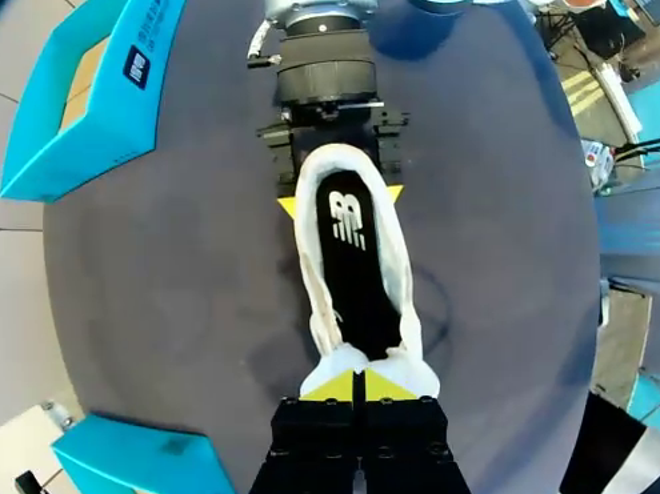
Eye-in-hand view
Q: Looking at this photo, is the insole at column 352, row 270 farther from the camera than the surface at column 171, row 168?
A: nope
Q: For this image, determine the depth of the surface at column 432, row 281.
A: around 30.6 cm
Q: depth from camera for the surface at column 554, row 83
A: around 29.9 cm
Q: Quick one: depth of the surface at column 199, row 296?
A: around 31.6 cm
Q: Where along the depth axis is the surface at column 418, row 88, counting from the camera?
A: around 30.9 cm
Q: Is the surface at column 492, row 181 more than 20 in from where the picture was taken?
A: nope
